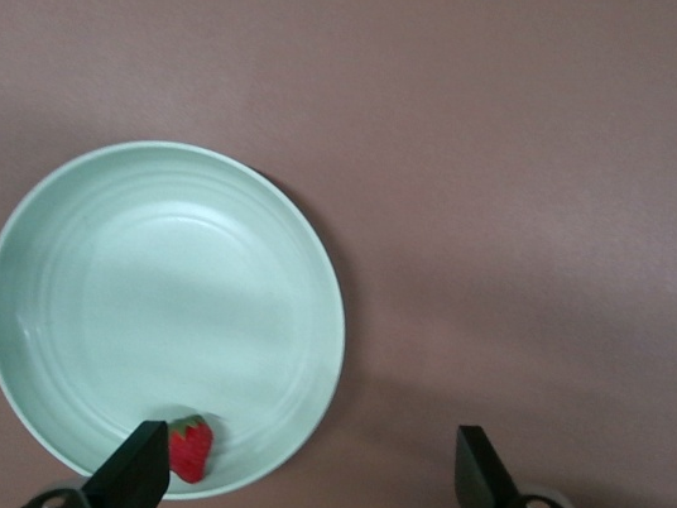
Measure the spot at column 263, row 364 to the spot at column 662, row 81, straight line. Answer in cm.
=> Around 27.2 cm, point to point.
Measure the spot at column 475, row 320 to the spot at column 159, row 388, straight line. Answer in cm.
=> Around 19.2 cm, point to point.
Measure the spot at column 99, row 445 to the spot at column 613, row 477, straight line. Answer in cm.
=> Around 30.9 cm, point to point.
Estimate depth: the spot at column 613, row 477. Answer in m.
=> The camera is 0.289 m from the spot at column 613, row 477.
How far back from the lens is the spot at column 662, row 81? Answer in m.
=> About 0.264 m from the camera.
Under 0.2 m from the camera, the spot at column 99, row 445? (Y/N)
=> N.
